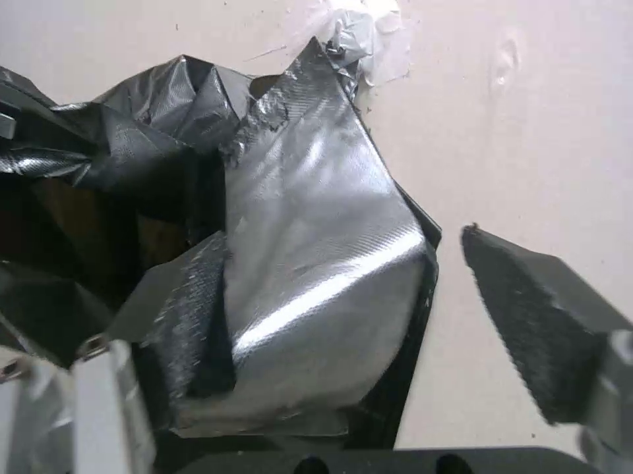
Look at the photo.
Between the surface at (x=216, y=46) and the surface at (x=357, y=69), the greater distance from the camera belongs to the surface at (x=216, y=46).
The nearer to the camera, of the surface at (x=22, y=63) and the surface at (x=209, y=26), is the surface at (x=209, y=26).
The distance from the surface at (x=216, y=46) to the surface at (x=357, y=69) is 18.6 cm.
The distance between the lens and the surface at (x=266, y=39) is 37.4 cm.
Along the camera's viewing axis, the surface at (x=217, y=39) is 39.6 cm out.
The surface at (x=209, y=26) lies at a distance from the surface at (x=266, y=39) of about 8.4 cm.
